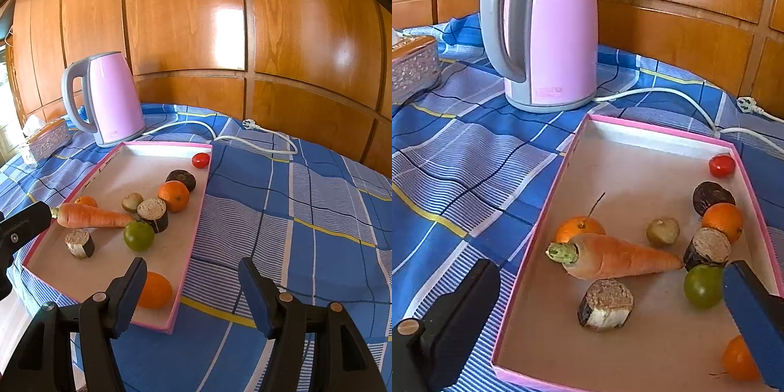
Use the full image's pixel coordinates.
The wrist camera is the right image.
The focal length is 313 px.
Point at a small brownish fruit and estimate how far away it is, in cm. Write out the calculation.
Location: (662, 230)
Opposite edges: (646, 236), (680, 229)
Span in the image = √((680 - 646)² + (236 - 229)²) = 35 px
Real span ≈ 2.8 cm
Distance from the camera = focal length · real span / span in the image = 313 · 2.8 / 35 = 25.0 cm
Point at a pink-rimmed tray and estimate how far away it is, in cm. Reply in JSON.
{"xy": [572, 157], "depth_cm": 31.7}
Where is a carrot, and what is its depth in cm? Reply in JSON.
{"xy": [623, 256], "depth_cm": 19.2}
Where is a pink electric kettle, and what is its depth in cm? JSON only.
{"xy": [544, 24], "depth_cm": 35.1}
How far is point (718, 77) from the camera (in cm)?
53.5
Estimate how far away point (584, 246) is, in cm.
17.9
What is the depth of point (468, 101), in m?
0.44
